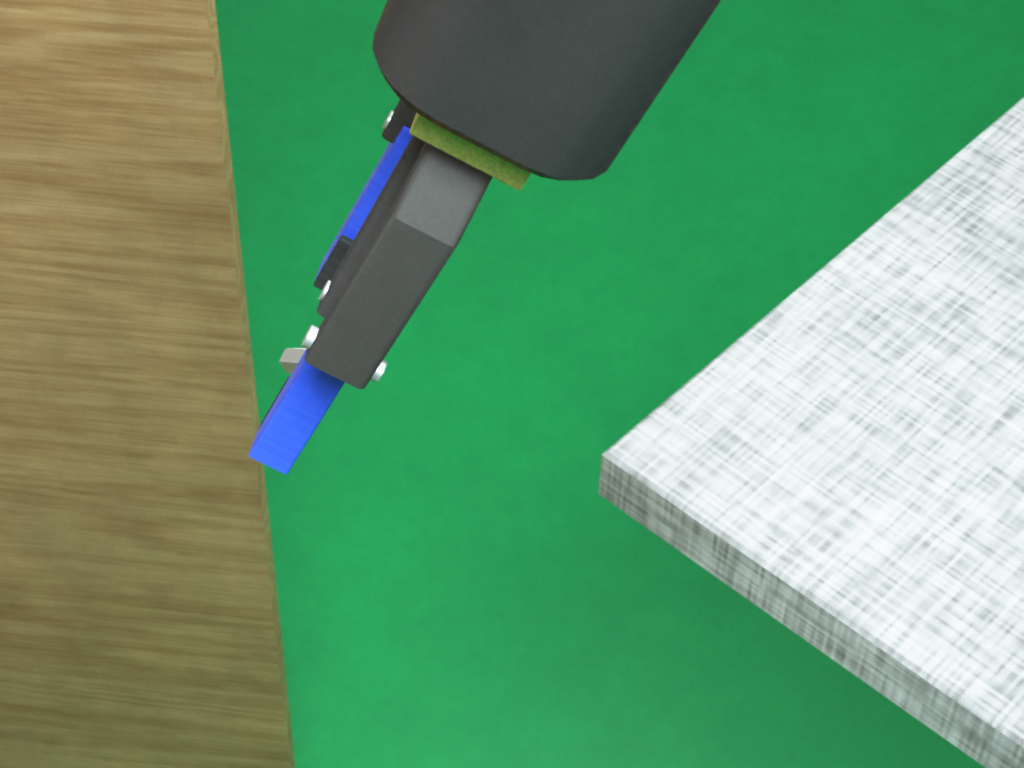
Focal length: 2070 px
Looking at this photo, is the surface at (578,134) or the surface at (921,139) farther from where the picture was taken?
Answer:
The surface at (921,139).
What's the depth of the surface at (424,53) in this frame?
Answer:
34.9 cm.
What is the distance between the camera and the surface at (660,102)?
Answer:
208.8 cm.
